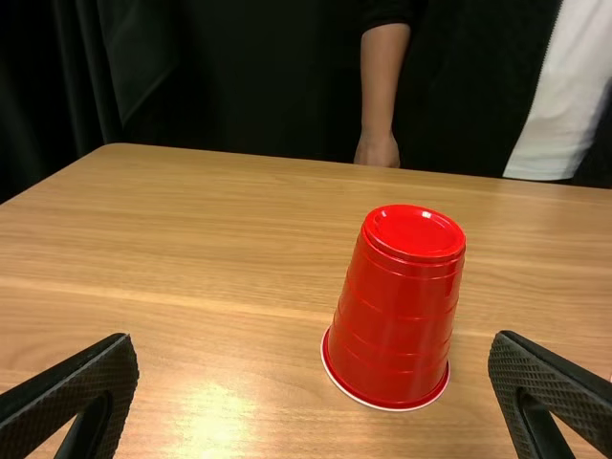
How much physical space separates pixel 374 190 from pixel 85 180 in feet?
1.307

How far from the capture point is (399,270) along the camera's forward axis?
209mm

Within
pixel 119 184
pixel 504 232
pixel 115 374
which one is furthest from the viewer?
pixel 119 184

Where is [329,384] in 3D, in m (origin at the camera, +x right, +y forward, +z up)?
(0.014, 0.261, -0.110)

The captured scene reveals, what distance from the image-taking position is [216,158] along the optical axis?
1.960 feet

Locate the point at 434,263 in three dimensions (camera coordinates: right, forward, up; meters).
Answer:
(0.069, 0.206, -0.020)

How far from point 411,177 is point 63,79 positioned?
641 millimetres

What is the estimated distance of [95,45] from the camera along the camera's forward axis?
0.631 m

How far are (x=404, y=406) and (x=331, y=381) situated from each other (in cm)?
5.1

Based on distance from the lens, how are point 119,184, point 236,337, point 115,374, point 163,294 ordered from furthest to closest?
1. point 119,184
2. point 163,294
3. point 236,337
4. point 115,374

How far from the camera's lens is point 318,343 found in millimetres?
292

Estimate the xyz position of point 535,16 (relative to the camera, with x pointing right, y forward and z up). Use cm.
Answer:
(32.2, 52.7, 30.1)

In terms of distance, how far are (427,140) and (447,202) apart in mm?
175

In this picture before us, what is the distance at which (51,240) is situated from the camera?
1.258 ft

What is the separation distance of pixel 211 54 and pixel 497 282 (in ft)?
1.886

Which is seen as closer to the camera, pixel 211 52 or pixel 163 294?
pixel 163 294

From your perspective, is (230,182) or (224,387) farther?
(230,182)

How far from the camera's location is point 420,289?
211mm

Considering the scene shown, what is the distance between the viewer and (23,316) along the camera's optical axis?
29.5cm

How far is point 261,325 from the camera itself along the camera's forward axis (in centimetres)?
30.4

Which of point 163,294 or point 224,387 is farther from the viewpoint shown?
point 163,294

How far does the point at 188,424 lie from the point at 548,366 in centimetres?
22.4

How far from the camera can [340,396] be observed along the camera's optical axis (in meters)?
0.254
